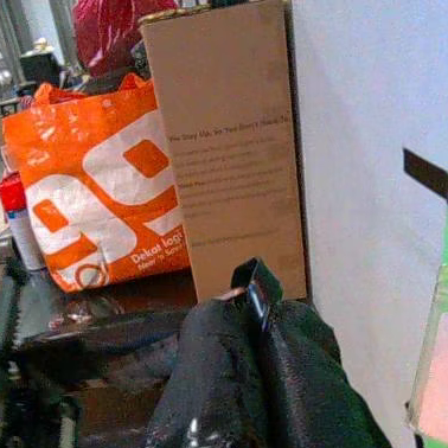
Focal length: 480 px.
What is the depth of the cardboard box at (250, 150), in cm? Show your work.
Actual span ≈ 15.3 cm
Edge pixels: (172, 157), (293, 147)
Apparent span = sqrt((293 - 172)^2 + (157 - 147)^2) = 121 px
Depth = focal length * actual span / apparent span = 480 * 15.3 / 121 = 60.7 cm
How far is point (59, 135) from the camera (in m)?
0.730
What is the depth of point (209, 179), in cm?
60.9
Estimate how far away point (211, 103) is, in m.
0.568
